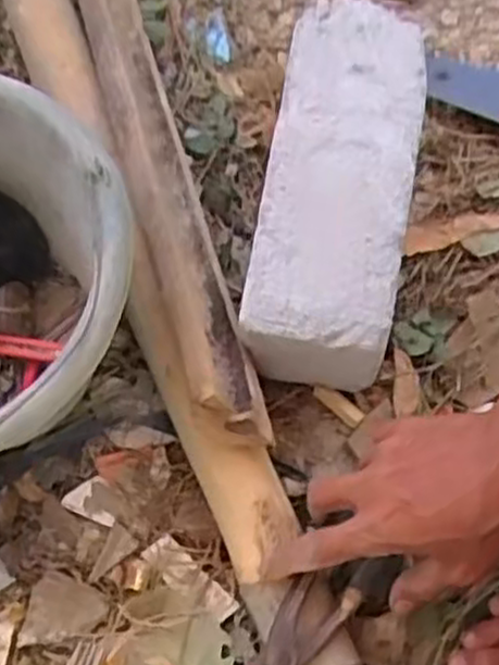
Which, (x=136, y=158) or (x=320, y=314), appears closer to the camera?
(x=320, y=314)

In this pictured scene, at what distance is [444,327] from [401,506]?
224mm

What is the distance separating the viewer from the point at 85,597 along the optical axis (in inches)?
22.70

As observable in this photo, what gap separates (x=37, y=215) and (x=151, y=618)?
0.30 metres

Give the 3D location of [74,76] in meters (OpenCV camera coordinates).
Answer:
(-0.133, -0.192, 0.666)

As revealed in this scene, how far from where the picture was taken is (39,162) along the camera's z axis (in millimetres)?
570

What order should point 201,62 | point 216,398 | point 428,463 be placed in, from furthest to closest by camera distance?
1. point 201,62
2. point 216,398
3. point 428,463

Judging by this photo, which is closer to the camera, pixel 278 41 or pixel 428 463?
pixel 428 463

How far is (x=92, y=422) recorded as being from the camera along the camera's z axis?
0.63 m

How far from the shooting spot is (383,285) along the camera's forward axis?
55.4 centimetres

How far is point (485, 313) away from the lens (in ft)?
2.08

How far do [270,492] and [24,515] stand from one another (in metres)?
0.18

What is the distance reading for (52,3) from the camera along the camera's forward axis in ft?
2.34

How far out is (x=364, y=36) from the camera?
633 mm

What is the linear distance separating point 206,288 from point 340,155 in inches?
5.12

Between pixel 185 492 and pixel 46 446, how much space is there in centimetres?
10.8

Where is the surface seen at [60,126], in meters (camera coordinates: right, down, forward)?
(-0.115, -0.124, 0.531)

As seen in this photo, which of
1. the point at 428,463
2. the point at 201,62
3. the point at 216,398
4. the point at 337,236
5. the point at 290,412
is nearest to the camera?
the point at 428,463

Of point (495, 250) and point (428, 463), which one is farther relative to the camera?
point (495, 250)

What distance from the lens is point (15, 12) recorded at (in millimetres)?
706

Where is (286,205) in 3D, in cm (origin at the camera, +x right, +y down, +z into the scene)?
(2.5, -8.4, 58.0)

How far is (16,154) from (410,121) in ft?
0.88

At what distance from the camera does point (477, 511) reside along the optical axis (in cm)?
44.1
